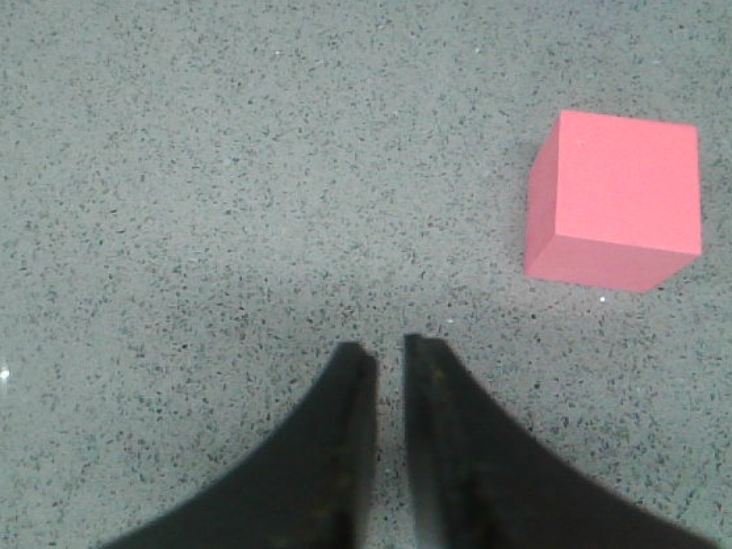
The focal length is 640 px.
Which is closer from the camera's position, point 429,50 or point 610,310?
point 610,310

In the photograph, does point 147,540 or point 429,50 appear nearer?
point 147,540

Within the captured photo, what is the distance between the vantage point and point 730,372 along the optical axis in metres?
0.306

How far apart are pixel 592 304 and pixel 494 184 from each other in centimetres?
7.8

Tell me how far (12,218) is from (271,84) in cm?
14.8

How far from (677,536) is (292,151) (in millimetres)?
301

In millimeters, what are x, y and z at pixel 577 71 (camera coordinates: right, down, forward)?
(119, -115, 356)

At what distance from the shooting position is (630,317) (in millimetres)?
314

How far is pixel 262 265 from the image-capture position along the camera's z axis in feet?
1.058

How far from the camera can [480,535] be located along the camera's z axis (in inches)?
2.76

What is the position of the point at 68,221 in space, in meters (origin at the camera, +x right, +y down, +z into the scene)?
(-0.149, -0.027, 0.330)

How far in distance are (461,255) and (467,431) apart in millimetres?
243

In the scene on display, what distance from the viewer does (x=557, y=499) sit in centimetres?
7.0

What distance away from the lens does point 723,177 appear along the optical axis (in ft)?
1.101

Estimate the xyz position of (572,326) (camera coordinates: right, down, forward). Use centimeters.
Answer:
(10.0, 2.5, 31.3)

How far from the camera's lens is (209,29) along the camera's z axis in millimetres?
365

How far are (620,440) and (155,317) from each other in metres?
0.225

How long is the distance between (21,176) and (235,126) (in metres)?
0.111

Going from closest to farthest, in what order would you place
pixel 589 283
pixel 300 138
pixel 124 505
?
pixel 124 505, pixel 589 283, pixel 300 138

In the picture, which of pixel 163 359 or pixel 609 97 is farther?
pixel 609 97

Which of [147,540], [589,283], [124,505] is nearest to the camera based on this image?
[147,540]

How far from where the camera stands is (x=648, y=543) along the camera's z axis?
2.40 inches

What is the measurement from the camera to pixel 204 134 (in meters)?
0.345
